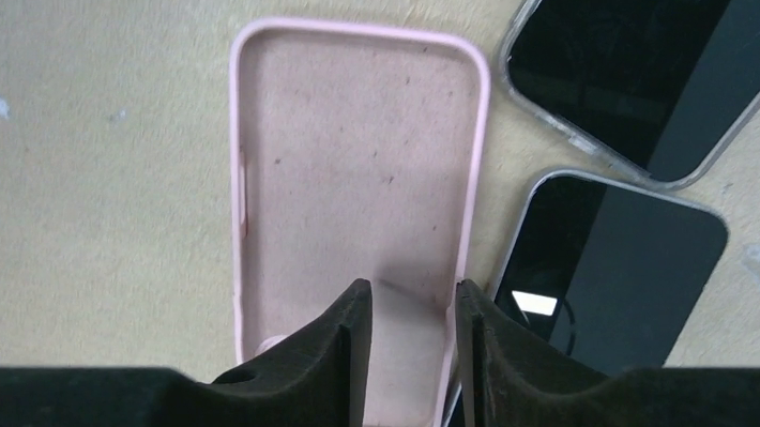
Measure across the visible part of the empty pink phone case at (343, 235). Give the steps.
True span ≈ 7.9 cm
Opposite edges: (232, 225), (465, 247)
Span in the image = √((465 - 232)² + (247 - 225)²) = 234 px
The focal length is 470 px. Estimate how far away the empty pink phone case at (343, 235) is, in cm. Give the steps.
Depth = focal length · true span / span in the image = 470 · 7.9 / 234 = 15.9 cm
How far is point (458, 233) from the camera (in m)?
0.160
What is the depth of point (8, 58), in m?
0.141
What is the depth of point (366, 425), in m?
0.190
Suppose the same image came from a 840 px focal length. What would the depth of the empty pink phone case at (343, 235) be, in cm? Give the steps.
Depth = focal length · true span / span in the image = 840 · 7.9 / 234 = 28.4 cm
